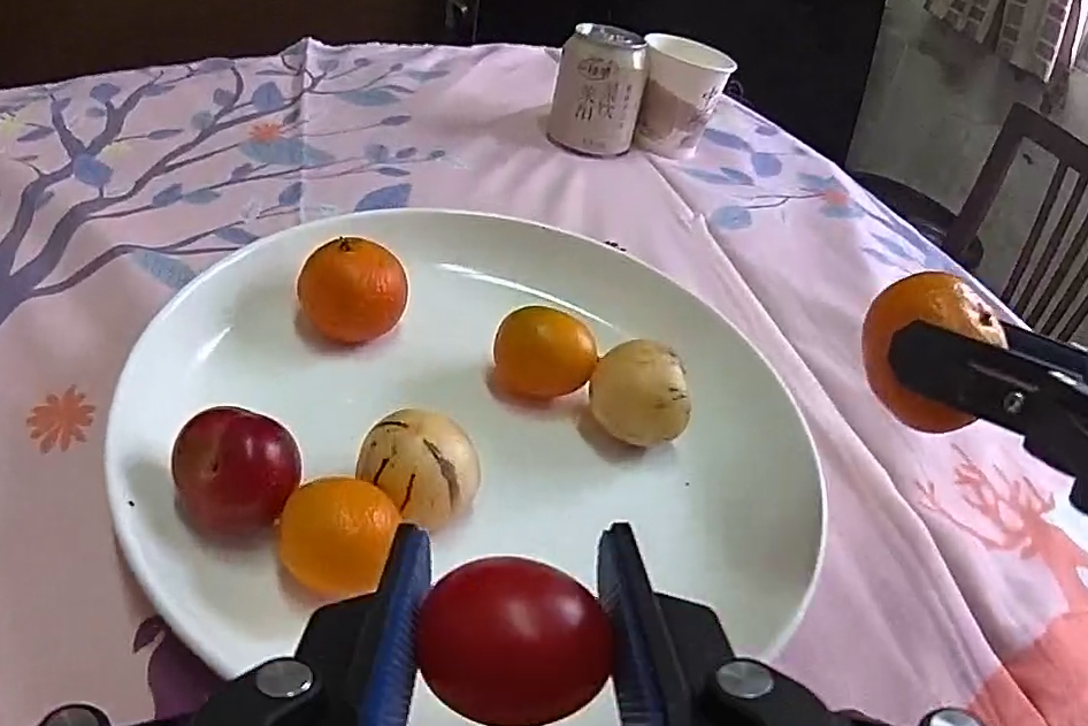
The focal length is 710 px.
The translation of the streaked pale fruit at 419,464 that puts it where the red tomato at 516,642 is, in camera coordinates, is 0.029 m to the right, 0.011 m down and 0.118 m back.
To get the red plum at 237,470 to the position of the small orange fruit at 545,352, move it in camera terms 0.093 m to the right, 0.036 m up and 0.076 m forward.
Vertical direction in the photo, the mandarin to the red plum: down.
